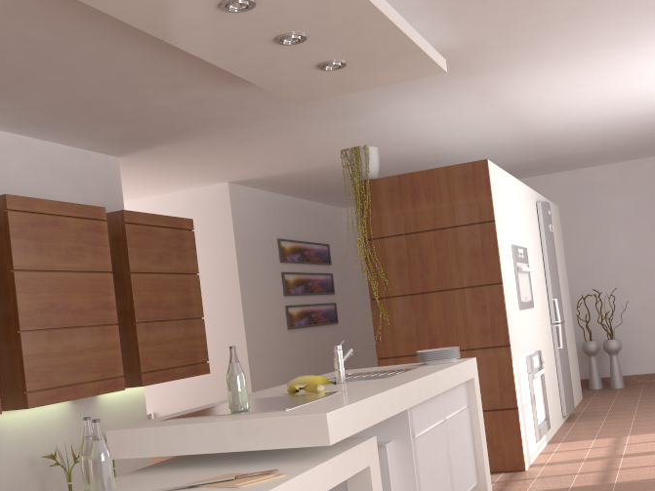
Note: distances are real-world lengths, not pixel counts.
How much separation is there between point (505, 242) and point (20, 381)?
313 cm

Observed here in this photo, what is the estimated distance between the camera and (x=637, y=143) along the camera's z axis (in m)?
8.58

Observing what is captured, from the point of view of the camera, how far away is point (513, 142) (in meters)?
7.78

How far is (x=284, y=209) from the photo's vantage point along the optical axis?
9293mm

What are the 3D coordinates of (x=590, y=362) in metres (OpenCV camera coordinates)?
(2.92, 1.30, 9.47)

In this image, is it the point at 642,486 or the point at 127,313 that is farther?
the point at 127,313

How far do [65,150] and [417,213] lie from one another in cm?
245

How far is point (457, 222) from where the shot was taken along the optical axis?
5595 mm

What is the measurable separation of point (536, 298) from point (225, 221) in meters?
3.04

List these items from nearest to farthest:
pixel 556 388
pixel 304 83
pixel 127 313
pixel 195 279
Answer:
pixel 304 83
pixel 127 313
pixel 195 279
pixel 556 388

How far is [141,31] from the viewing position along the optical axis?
4.05 metres

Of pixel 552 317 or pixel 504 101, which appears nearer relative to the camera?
pixel 504 101

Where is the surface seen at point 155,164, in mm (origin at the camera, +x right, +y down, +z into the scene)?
(-1370, -643, 7015)

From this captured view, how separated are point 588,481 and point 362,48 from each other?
2723 millimetres

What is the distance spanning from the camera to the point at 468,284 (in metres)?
5.55

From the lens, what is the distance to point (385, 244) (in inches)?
227

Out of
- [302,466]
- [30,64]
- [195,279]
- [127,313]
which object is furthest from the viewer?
[195,279]

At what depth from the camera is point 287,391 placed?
3.75 meters

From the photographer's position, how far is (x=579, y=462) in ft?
17.9

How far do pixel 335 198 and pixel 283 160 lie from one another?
2.64 m

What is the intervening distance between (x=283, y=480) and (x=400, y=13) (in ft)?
8.30

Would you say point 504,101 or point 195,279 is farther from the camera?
point 195,279

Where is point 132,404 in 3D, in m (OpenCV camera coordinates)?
(-1.42, 1.16, 6.29)
